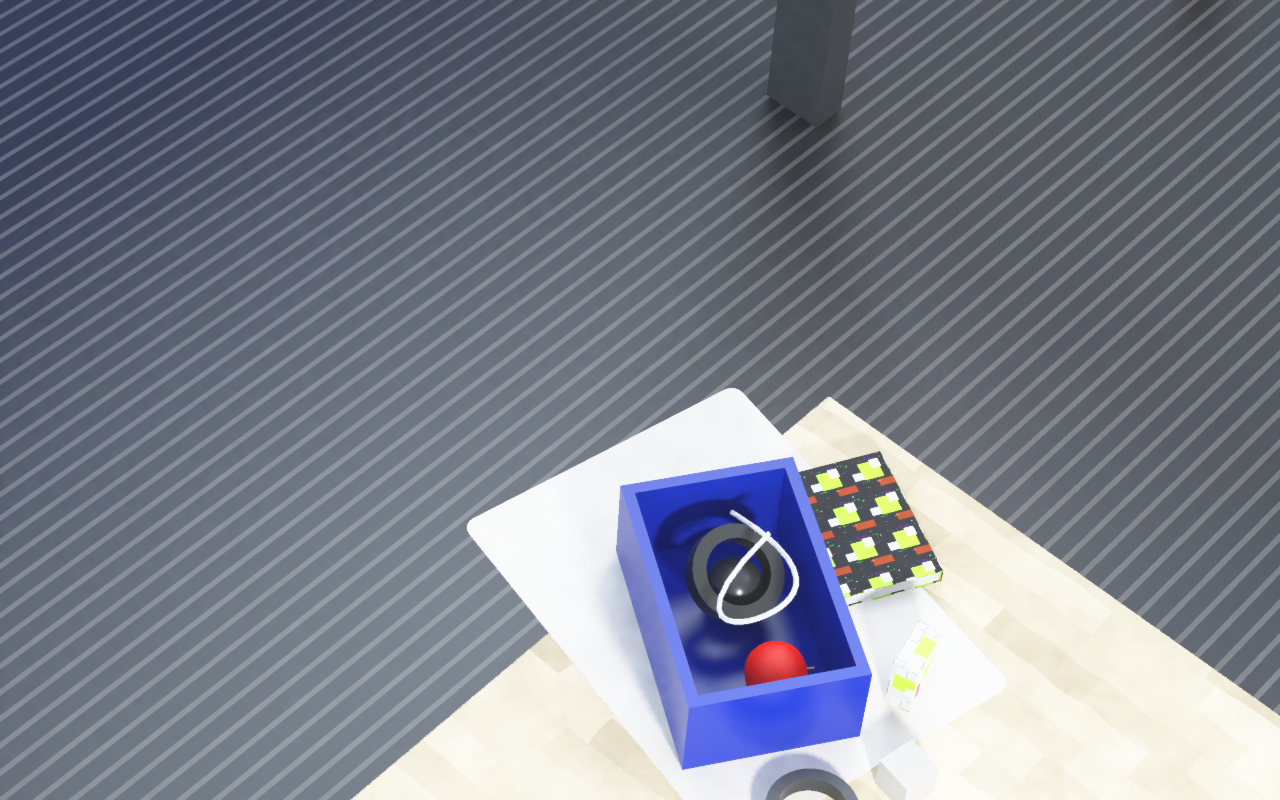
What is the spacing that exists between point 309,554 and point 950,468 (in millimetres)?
1002

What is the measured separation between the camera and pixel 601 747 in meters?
2.836

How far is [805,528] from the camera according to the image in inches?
113.93

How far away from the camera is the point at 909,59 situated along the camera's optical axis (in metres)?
4.711

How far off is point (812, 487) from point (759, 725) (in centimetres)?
36.5

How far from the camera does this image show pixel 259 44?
15.279 feet

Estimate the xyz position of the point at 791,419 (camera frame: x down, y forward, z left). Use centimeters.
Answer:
(3.1, 415.8, -23.9)

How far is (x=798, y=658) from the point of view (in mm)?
2839

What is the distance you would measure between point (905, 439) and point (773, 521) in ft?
3.808

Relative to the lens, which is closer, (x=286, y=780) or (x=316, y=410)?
(x=286, y=780)

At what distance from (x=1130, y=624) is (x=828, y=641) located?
0.363 metres

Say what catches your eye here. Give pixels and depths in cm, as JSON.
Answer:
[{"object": "book", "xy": [869, 529], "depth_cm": 301.7}]

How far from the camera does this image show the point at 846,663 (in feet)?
9.227

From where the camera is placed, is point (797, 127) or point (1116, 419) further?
point (797, 127)

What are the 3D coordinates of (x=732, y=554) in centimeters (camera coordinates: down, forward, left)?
(17.7, 300.6, -10.6)

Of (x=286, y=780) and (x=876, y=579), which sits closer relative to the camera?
(x=876, y=579)

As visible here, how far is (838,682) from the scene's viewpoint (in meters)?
2.763

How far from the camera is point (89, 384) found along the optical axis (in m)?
4.137
